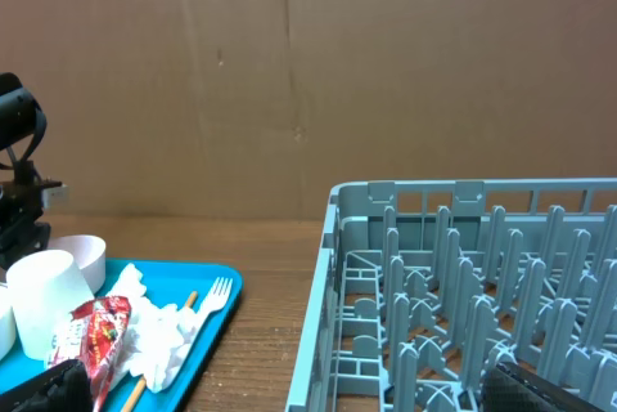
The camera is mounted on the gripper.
1. Work out how far left or right the red wrapper is from the claw.
left 6.6 inches
2. Is the teal tray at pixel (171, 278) to the gripper's left or to its right?
left
3. How far must the end effector move forward until its tips are level with the red wrapper?
8.1 inches
